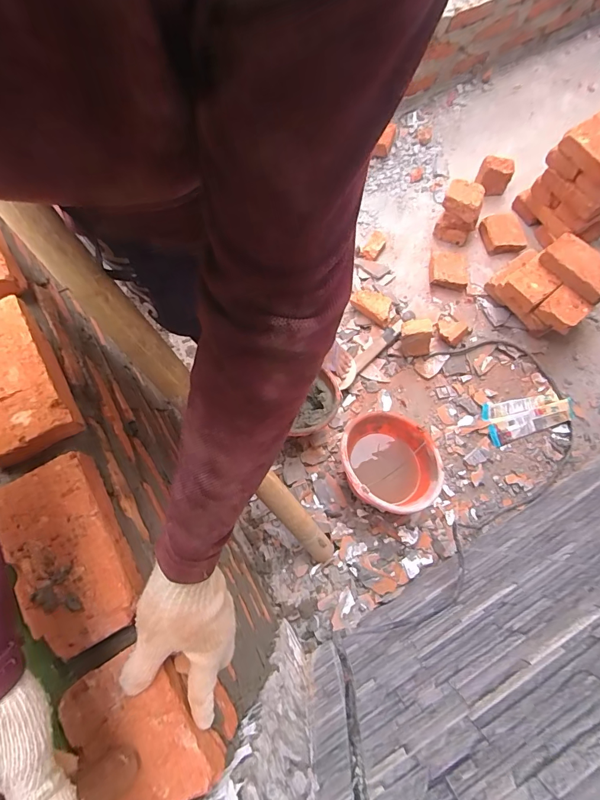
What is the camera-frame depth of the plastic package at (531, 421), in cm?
113.3
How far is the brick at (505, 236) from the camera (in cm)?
130.0
